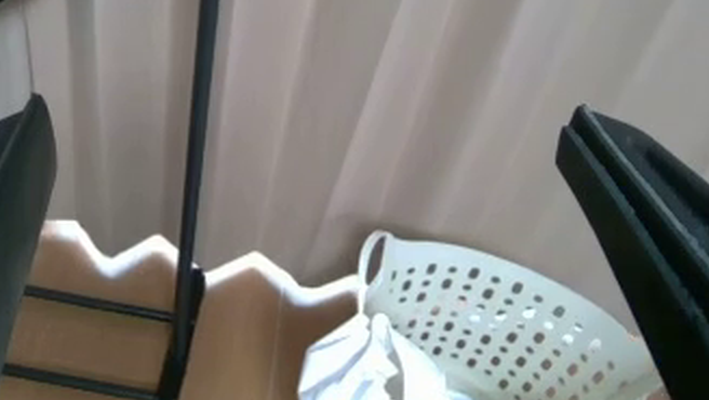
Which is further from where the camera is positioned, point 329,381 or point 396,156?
point 396,156

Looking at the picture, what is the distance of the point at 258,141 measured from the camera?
46.43 inches

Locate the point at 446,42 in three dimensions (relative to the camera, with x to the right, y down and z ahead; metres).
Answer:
(0.133, -0.236, 1.044)

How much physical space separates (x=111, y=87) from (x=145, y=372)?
50.8 cm

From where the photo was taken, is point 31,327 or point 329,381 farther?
point 31,327

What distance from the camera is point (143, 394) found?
1164mm

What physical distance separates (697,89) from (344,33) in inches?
20.98

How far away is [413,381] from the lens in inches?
36.48

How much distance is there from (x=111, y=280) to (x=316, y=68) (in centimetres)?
61.9

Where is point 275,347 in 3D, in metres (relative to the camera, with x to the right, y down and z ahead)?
(-0.154, 0.280, 1.330)

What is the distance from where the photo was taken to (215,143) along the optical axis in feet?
3.79

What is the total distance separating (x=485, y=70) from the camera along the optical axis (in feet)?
3.52

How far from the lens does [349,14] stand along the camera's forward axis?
1.00 meters

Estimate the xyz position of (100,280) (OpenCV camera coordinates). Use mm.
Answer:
(-505, 160, 1330)

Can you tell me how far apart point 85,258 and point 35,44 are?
48.7cm

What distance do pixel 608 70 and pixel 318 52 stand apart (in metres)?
0.43

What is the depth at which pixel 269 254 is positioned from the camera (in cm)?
140.3

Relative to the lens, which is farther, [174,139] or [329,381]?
[174,139]

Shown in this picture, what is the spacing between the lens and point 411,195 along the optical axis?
1.27 metres

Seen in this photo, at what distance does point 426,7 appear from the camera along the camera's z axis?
994mm

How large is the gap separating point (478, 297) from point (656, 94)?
1.387 feet
